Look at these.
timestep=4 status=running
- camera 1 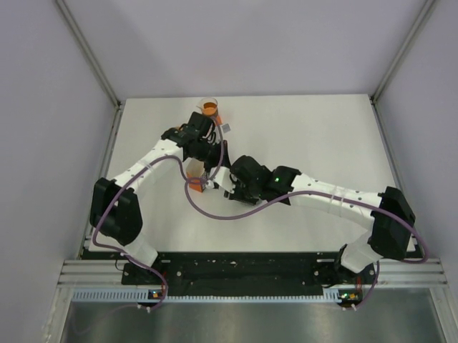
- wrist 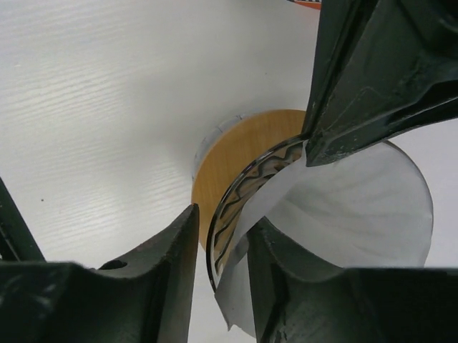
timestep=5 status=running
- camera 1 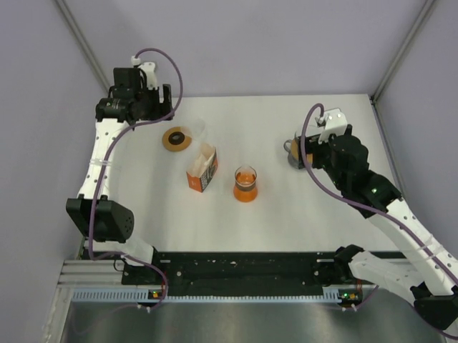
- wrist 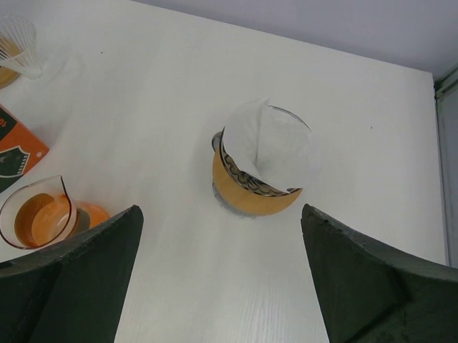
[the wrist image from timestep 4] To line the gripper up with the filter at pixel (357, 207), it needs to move 6.9 cm to the right.
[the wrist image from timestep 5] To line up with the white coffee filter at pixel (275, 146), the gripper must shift right.
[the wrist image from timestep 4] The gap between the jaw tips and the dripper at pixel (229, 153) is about 3.5 cm.
